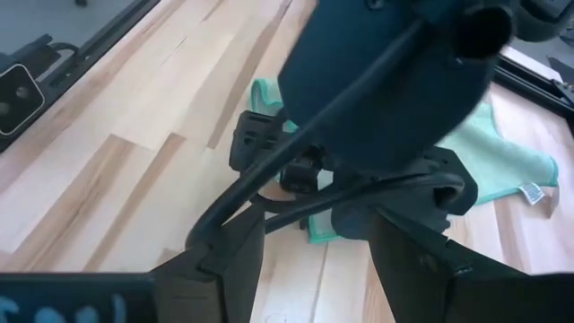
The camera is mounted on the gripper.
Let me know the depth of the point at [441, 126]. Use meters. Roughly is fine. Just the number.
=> 0.09
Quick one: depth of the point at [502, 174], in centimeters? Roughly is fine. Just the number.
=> 39
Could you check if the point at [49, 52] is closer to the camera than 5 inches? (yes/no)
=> no
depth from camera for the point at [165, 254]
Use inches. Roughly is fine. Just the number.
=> 9
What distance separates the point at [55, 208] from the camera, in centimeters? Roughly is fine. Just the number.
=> 22
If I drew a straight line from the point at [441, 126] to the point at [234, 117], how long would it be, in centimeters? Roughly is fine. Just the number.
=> 24
